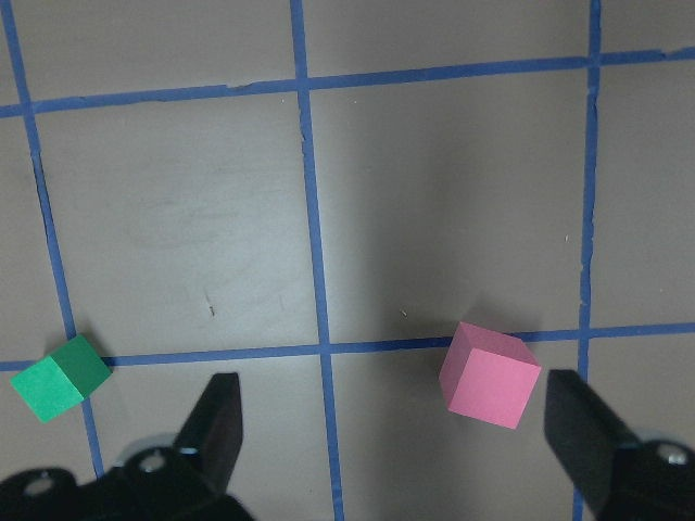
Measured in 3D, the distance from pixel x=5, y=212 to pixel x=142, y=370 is 0.186 m.
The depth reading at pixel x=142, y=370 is 0.481 m.
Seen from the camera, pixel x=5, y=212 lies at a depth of 0.449 m.
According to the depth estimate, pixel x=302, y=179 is 0.437 m from the camera.
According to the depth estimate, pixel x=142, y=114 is 0.428 m from the camera.
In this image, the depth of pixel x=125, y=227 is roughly 0.450 m.
